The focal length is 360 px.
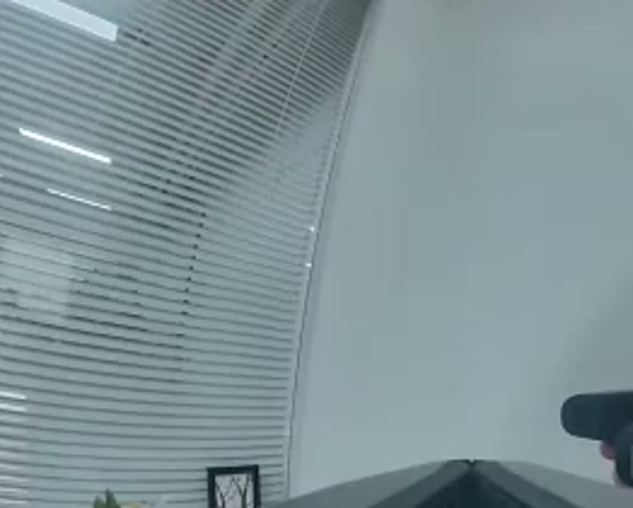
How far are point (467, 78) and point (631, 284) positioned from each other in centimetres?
80.8

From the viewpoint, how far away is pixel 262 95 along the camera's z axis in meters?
0.978

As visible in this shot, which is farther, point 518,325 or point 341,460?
point 341,460

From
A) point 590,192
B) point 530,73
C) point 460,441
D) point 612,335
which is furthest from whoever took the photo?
point 530,73

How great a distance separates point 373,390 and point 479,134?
0.724 meters

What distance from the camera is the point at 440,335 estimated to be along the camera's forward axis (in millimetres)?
778

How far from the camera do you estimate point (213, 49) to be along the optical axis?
0.928 m

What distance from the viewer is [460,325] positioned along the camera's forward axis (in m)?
0.744

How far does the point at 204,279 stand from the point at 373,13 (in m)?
1.000

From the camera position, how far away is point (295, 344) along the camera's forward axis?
94.7cm

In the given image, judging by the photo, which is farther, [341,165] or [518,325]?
[341,165]

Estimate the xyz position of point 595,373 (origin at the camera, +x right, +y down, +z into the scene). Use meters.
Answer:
(0.466, 0.214, 0.480)

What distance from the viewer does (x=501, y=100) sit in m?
0.852

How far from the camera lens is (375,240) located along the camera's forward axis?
989mm

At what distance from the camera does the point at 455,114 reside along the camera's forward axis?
0.980m

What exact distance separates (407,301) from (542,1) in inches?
39.24

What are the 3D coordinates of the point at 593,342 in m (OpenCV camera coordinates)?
(0.471, 0.158, 0.498)

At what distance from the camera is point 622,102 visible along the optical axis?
0.558 metres

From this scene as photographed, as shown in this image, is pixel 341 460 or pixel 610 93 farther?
pixel 341 460

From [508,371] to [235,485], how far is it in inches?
25.51

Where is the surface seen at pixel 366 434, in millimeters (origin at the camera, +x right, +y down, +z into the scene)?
(99, 452, 872)

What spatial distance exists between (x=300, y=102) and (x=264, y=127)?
0.133 metres

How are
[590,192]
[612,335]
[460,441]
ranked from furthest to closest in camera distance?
1. [460,441]
2. [590,192]
3. [612,335]
